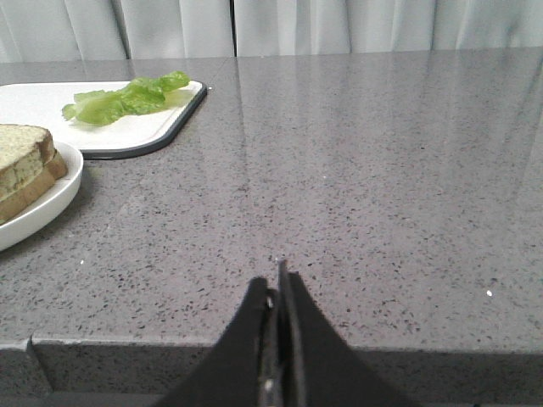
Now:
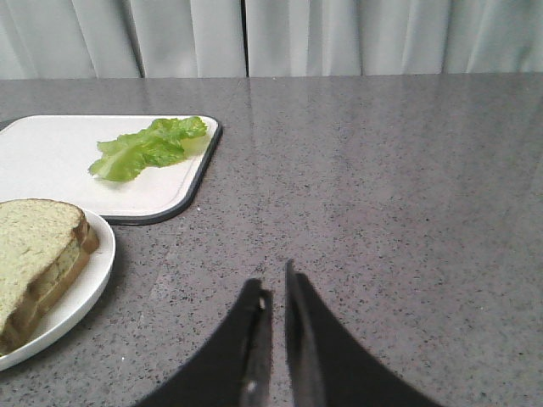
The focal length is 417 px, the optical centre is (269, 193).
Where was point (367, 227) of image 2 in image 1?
[359, 155]
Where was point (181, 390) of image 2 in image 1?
on the gripper
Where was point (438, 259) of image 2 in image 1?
[435, 176]
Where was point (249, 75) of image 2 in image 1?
[237, 55]
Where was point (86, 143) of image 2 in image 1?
[64, 101]
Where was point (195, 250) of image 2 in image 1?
[172, 176]
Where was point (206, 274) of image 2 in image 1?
[183, 194]
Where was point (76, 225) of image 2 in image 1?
[40, 140]
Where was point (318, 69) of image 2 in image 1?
[307, 49]
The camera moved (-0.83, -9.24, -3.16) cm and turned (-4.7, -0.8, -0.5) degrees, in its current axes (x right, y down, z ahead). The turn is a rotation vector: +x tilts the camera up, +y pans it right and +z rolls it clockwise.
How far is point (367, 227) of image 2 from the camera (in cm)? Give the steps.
In image 1: (359, 155)
Lens distortion: small
Without the rotation = (359, 155) rotated by (4.7, 0.8, 0.5) degrees = (367, 121)
Parallax in y = 121 - 227 = -106 px
Pixels from centre = 121 - 193 = -72 px
Depth = (focal length · move down - pixels from centre · move ahead) / parallax = (417 · (-9.24) - (-72) · (-3.16)) / (-106) = (-3853.08 - 227.52) / (-106) = -4080.6 / (-106) = 38.5 cm
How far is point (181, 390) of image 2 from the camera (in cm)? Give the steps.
In image 1: it moves with the camera, so can't triangulate
Estimated depth ≈ 6.5 cm
